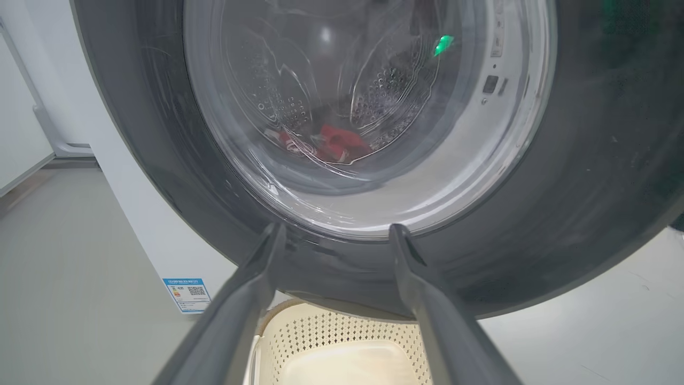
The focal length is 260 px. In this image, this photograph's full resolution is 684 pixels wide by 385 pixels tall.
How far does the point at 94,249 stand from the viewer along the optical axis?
2.002ft

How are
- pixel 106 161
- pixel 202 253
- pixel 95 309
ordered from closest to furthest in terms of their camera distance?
pixel 106 161
pixel 202 253
pixel 95 309

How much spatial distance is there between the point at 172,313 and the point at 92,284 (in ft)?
0.691

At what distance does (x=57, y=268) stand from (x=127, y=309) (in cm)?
23.4

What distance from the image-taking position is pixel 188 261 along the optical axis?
40.1cm

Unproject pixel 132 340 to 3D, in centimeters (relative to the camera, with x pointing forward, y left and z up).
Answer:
(45.7, 38.3, -27.7)

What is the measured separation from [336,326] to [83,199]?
850 millimetres

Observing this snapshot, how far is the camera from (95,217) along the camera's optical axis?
0.694 meters

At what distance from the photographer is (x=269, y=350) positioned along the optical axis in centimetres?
37.5

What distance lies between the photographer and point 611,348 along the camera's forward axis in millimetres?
507

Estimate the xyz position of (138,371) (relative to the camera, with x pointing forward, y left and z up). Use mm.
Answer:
(419, 343, -308)

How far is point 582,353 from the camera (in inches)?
19.57

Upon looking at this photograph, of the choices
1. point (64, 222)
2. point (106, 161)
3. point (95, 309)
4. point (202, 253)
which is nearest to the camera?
point (106, 161)

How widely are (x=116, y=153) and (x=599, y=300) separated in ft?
3.257

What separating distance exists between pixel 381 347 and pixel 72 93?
22.09 inches

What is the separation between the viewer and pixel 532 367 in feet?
1.547

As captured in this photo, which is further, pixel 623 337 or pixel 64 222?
pixel 64 222

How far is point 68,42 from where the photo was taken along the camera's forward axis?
215 mm

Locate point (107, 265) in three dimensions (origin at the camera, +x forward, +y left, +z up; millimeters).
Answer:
(578, 539, -175)

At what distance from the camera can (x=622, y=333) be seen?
0.536 meters

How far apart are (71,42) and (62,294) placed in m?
0.574

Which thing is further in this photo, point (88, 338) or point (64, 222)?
point (64, 222)

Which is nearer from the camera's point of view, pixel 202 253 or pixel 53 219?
pixel 202 253
